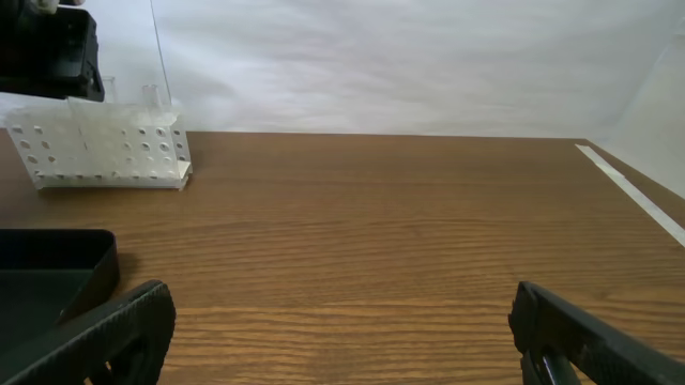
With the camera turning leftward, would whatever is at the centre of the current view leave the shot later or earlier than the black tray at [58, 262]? earlier
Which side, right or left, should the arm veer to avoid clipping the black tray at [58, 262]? right
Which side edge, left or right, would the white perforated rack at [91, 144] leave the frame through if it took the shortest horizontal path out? left
